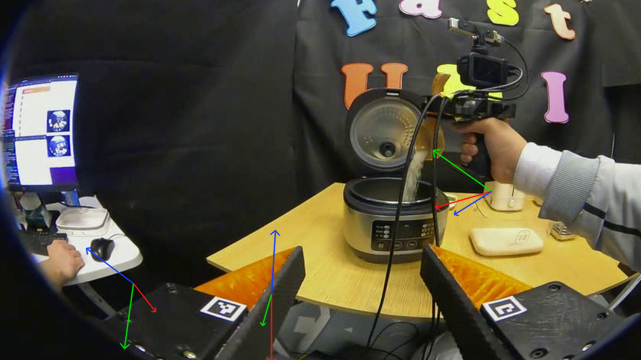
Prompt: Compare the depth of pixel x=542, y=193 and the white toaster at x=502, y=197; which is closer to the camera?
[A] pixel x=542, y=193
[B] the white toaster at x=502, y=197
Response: A

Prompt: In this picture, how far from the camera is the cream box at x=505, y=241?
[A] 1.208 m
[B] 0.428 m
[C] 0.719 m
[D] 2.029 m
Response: B

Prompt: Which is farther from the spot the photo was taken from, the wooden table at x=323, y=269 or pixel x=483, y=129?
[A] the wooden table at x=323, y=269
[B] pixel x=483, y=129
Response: A

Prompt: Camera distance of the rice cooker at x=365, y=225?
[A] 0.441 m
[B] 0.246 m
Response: A

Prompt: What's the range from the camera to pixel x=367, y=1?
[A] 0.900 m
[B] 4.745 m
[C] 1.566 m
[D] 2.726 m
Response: A

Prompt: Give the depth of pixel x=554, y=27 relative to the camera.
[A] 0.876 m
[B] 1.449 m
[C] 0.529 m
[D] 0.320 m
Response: C

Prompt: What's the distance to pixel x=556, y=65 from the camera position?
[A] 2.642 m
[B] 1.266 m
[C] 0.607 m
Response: C

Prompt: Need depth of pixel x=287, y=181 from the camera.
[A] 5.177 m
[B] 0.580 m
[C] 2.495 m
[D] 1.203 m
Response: D

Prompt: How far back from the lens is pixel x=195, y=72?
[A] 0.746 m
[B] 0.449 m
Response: A

